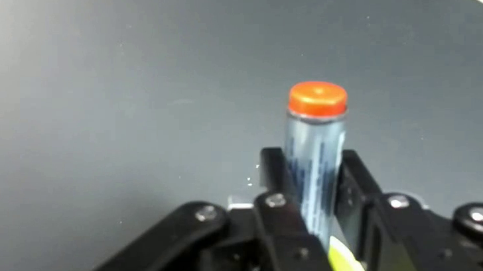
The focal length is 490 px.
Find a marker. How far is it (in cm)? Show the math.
Pixel: (314, 140)
Opposite edges: (287, 161), (338, 166)
Apparent size = √((338 - 287)² + (166 - 161)²) = 51 px
Physical size ≈ 1.7 cm
Depth = focal length × physical size / apparent size = 490 × 1.7 / 51 = 16.3 cm
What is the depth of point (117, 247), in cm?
29.3
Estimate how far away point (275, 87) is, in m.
0.334
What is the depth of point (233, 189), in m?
0.313
